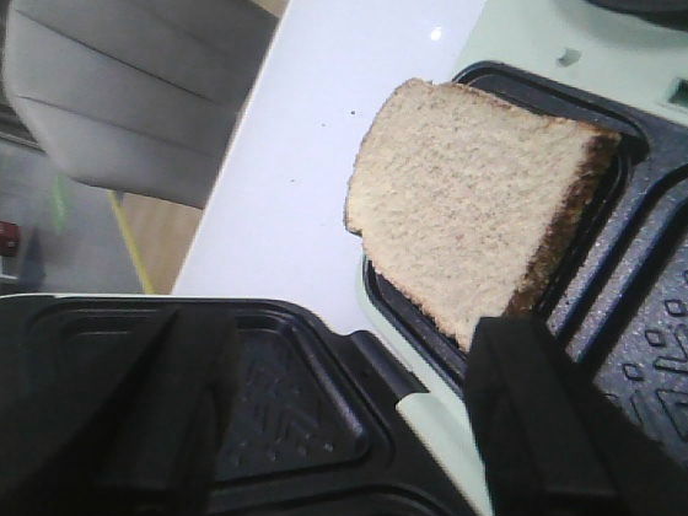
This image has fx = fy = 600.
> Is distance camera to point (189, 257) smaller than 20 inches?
No
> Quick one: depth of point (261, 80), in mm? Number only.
639
